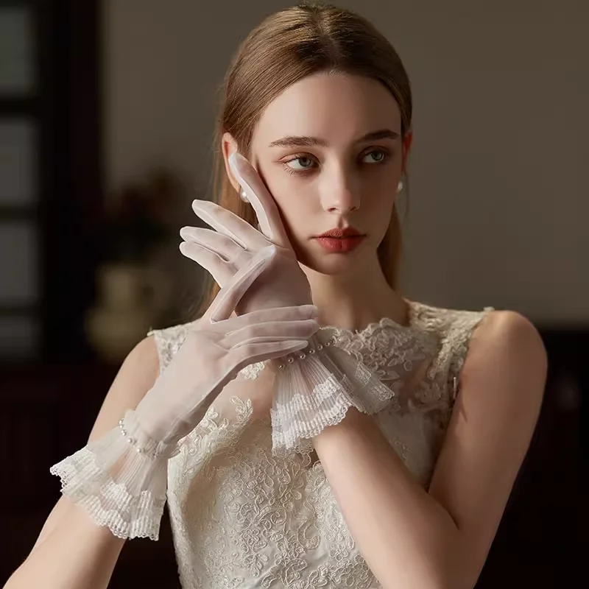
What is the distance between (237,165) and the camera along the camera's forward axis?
1188 mm

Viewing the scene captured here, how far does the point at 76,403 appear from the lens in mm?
2844

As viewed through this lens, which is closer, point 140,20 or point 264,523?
point 264,523

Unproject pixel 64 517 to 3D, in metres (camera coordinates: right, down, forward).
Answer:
(-0.26, 0.26, 1.19)

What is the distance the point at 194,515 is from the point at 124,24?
2.19m

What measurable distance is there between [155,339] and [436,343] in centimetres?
37

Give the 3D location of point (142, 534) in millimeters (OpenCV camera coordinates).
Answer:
(-166, 261, 1127)

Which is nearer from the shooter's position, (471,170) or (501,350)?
(501,350)

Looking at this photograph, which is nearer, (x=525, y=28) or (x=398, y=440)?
(x=398, y=440)

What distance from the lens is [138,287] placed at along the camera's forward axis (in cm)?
293

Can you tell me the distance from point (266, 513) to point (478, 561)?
0.83ft

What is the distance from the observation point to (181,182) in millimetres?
3146

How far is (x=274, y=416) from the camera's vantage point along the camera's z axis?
1.14 metres

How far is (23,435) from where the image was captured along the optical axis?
9.37ft

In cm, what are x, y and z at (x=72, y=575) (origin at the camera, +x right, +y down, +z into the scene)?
(-24, 31, 114)

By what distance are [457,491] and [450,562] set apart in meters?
0.09

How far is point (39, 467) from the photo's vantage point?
2867 mm

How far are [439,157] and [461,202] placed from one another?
154mm

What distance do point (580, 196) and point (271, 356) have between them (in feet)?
7.53

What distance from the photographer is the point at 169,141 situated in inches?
124

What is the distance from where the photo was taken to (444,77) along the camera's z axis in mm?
3141
